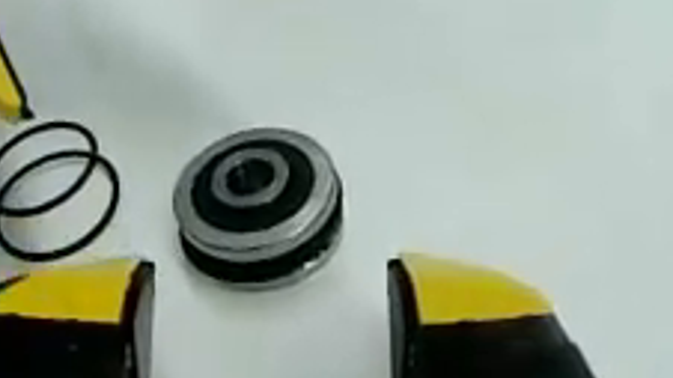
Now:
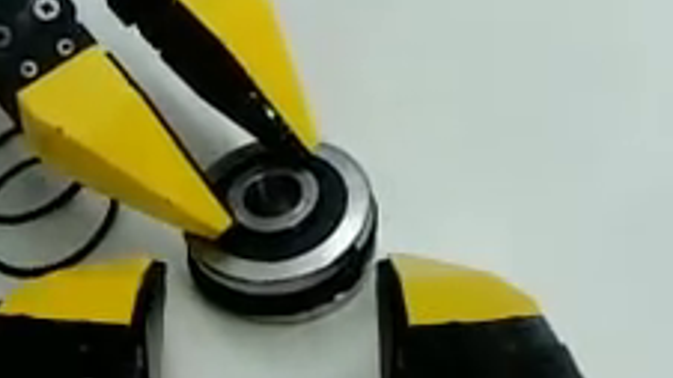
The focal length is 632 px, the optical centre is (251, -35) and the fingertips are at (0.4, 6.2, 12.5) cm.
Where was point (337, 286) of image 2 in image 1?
[308, 253]
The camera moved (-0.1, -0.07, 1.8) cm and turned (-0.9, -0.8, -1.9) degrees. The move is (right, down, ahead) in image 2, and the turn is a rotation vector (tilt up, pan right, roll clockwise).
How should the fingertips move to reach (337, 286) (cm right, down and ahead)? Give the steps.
Match in image 1: (308, 253)
Lens distortion: too large to triangulate
Depth ~ 11.9 cm
Right of the camera ~ 1.8 cm
Down from the camera ~ 6.7 cm
From the fingertips = (right, down, depth) - fingertips = (1.8, 6.7, 11.9) - (0.4, 6.2, 12.5) = (1.4, 0.5, -0.6) cm
Would closing now pinch that exact spot? yes
